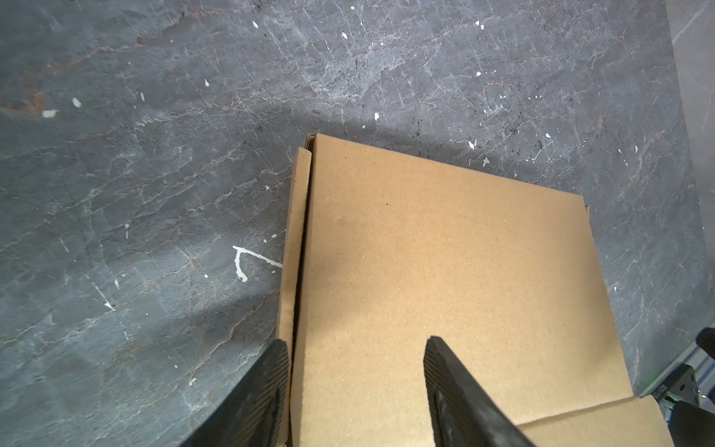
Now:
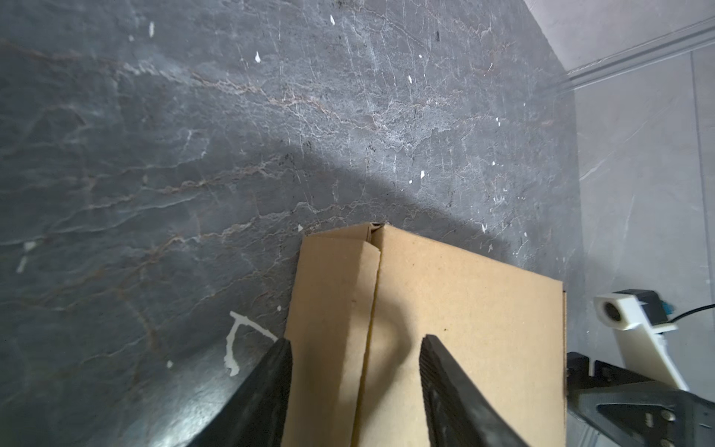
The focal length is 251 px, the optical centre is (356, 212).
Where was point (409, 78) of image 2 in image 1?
[343, 35]
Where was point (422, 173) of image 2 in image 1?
[376, 115]
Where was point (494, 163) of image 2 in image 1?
[479, 73]
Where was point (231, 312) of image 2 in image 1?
[233, 246]
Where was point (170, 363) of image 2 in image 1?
[206, 275]
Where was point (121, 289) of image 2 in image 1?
[171, 240]
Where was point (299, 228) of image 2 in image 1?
[267, 187]
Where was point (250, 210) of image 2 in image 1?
[228, 184]
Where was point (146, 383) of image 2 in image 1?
[197, 285]
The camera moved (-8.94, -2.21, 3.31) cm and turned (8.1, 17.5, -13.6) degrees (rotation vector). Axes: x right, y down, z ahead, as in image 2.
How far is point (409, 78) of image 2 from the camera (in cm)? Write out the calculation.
Match in image 1: (343, 35)
Lens distortion: small, but non-square pixels can throw off triangulation
Depth ≈ 19.4 cm
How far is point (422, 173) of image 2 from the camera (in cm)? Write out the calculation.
Match in image 1: (376, 115)
Lens distortion: small
With the camera's turn undone = (376, 115) rotated by (-8.1, -17.5, 13.6) degrees = (317, 151)
Parallax in x = 317 - 422 = -105 px
Pixels from centre = 317 - 356 = -39 px
Depth = (focal length · move right - pixels from centre · move ahead) / parallax = (251 · (-8.94) - (-39) · 3.31) / (-105) = (-2243.94 - (-129.09)) / (-105) = -2114.85 / (-105) = 20.1 cm
